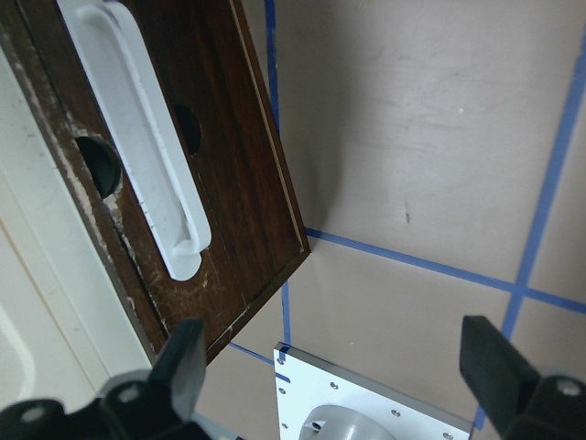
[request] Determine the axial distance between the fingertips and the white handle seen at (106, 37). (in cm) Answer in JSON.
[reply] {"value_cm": 11.4}
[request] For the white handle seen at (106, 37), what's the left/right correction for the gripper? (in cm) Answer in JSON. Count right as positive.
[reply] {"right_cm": -12.7}
